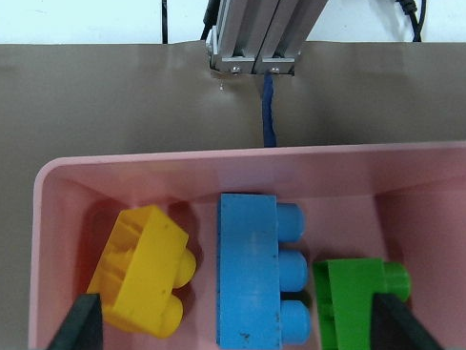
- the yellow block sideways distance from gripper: Left 4.9cm.
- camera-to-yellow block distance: 26.8cm.
